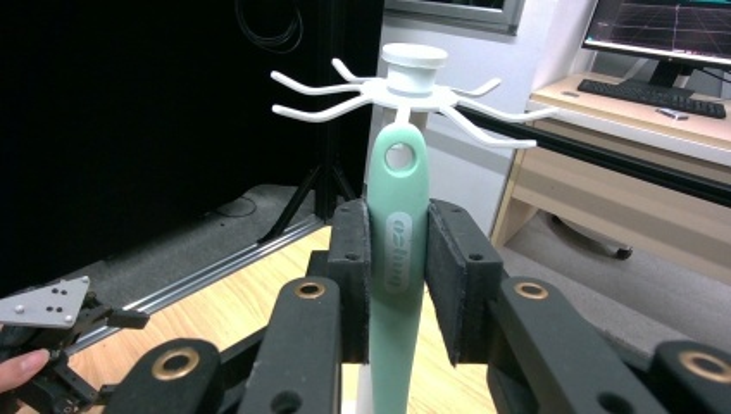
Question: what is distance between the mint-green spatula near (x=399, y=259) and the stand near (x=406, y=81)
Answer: About 0.2 ft.

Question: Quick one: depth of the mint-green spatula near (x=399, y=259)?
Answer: About 0.4 ft.

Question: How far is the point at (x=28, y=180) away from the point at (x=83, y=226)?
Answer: About 0.8 ft.

